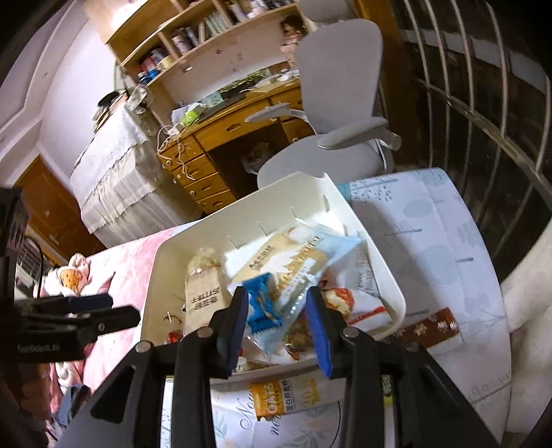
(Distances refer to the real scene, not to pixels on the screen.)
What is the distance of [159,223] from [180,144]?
0.745m

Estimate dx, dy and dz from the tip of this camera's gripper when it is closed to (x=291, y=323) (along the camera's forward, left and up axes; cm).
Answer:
(6.4, -1.3, -4.8)

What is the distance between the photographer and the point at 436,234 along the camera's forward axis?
242mm

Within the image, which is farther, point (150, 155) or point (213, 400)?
point (150, 155)

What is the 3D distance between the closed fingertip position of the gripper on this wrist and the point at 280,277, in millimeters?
96

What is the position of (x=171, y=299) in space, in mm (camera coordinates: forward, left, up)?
(310, 175, -105)

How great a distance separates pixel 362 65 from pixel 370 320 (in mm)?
710

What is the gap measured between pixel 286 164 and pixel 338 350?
884 mm

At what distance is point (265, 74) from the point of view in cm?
116.2

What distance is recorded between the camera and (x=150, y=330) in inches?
9.63

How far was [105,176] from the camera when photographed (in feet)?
4.305

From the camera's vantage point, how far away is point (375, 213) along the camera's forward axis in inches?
12.23

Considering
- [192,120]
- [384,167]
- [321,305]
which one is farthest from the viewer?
[192,120]

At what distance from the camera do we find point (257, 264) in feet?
0.885

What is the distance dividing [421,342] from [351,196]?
0.264m

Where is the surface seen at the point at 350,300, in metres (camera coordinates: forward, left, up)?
(0.185, -0.070, -0.061)

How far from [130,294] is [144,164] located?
0.979 metres

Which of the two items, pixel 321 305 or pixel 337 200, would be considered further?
pixel 337 200

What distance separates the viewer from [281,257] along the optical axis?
24.8cm

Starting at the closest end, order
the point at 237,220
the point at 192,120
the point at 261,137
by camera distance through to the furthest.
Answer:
the point at 237,220, the point at 192,120, the point at 261,137

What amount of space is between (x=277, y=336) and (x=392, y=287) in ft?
0.383

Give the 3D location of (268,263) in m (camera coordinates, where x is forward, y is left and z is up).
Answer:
(0.257, 0.010, -0.032)

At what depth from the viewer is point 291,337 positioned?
0.208 metres

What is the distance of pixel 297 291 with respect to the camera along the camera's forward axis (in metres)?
0.201

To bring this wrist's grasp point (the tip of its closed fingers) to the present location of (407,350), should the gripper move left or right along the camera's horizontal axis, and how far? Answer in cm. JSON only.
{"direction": "right", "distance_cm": 4.9}

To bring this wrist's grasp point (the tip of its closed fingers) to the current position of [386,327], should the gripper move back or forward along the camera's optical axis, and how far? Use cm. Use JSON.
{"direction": "forward", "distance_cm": 2.3}

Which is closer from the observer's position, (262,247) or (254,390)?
(254,390)
